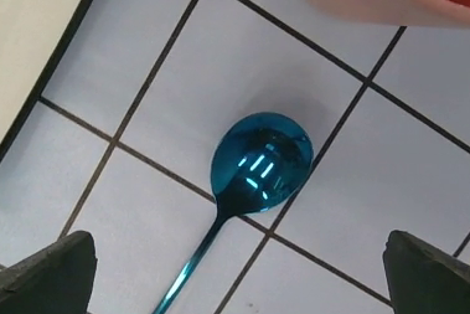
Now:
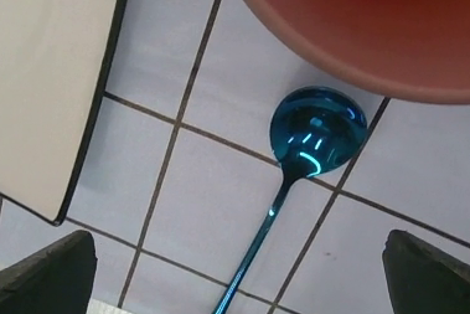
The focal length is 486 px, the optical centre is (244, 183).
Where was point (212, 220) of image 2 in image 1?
[130, 256]
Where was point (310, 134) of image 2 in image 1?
[263, 156]
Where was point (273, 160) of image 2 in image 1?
[209, 194]
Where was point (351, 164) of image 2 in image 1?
[287, 205]
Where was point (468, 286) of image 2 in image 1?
on the gripper
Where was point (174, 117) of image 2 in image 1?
[111, 134]
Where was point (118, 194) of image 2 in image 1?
[25, 216]
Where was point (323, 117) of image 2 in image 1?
[275, 142]
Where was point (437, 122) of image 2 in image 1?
[370, 172]
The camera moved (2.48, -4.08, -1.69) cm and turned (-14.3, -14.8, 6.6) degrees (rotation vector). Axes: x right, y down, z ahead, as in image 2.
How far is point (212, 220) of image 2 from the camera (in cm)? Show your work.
Match in image 1: (130, 256)
Lens distortion: small
Without the rotation = (130, 256) rotated by (14.3, 14.8, -6.6) degrees = (260, 138)
Disparity in y = 138 − 220 = -82 px
Pixels from centre = 138 − 183 = -45 px
Depth = (focal length × move down − pixels from centre × move ahead) / disparity = (486 × (-4.08) − (-45) × (-1.69)) / (-82) = (-1982.88 − 76.05) / (-82) = -2058.93 / (-82) = 25.1 cm
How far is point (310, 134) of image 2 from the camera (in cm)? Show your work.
Match in image 1: (263, 156)
Lens distortion: small
Without the rotation = (263, 156) rotated by (14.3, 14.8, -6.6) degrees = (386, 15)
Disparity in y = 15 − 134 = -119 px
Pixels from centre = 15 − 183 = -168 px
Depth = (focal length × move down − pixels from centre × move ahead) / disparity = (486 × (-4.08) − (-168) × (-1.69)) / (-119) = (-1982.88 − 283.92) / (-119) = -2266.8 / (-119) = 19.0 cm
